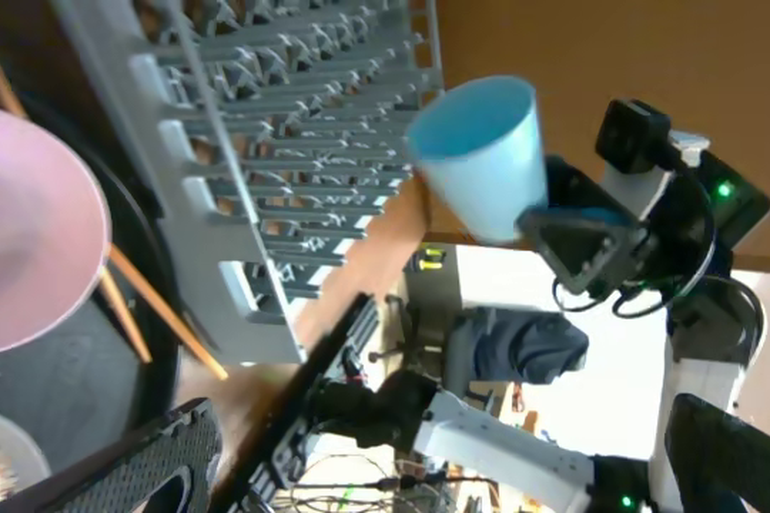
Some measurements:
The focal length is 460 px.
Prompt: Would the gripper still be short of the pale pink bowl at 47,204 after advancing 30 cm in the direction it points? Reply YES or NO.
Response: NO

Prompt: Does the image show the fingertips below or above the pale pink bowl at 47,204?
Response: In the image, the fingertips are below the pale pink bowl at 47,204.

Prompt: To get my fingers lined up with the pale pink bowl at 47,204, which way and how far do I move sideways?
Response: In the left-right direction, the pale pink bowl at 47,204 is displaced from the claw by 23.4 cm to the left.

